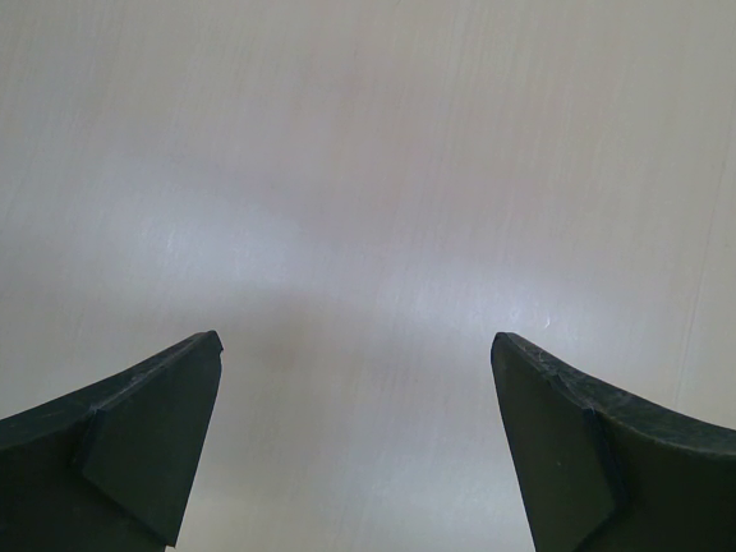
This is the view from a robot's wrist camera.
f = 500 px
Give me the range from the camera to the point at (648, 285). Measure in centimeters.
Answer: The point at (648, 285) sits about 30.2 cm away.
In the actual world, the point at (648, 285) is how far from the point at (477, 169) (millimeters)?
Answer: About 130 mm apart.
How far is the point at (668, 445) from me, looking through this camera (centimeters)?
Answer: 6.4 cm or so.
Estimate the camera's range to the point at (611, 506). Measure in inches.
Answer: 3.0 in.
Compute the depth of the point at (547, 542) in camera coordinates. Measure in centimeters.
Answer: Its depth is about 10.5 cm.
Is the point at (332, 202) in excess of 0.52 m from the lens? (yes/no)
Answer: No.
